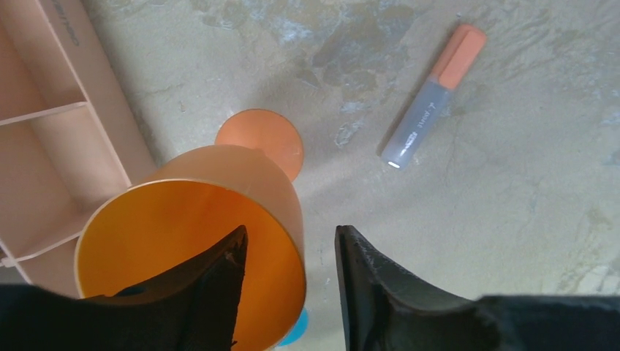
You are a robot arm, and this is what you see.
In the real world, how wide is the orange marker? 23 mm
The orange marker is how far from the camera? 223 mm
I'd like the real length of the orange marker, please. 116 mm
